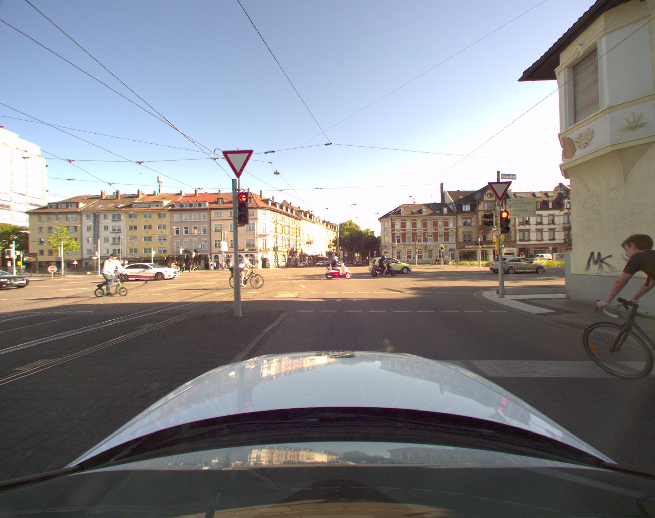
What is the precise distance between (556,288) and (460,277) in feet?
23.2

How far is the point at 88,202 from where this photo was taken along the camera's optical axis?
62266 millimetres

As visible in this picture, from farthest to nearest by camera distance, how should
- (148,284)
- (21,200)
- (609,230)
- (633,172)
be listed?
1. (21,200)
2. (148,284)
3. (609,230)
4. (633,172)

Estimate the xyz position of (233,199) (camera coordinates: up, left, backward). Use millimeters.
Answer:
(1487, 2555, -6325)

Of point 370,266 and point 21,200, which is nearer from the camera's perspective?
point 370,266

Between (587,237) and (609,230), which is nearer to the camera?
(609,230)

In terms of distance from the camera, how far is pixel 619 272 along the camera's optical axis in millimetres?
2870

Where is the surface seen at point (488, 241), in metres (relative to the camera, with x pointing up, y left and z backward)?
(3.65, -35.57, -55.65)

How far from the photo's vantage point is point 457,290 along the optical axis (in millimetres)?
11139

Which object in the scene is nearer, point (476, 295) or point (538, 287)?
point (476, 295)

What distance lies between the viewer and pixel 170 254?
5833cm

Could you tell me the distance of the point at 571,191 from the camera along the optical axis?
24.6 ft

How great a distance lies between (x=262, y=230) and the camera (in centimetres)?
5844

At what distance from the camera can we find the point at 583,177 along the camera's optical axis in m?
6.98

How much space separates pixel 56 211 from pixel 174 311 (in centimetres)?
8139

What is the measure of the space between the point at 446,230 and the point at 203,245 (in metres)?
57.9

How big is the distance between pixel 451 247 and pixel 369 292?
53.6 meters

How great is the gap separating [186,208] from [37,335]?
61495 mm

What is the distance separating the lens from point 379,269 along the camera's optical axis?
19254mm

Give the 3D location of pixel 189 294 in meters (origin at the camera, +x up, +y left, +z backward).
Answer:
(-1.59, 6.34, -10.89)

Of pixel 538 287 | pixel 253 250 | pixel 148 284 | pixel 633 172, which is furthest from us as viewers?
pixel 253 250

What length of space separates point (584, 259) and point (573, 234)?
2.67 feet

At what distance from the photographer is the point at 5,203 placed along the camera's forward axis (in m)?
73.1
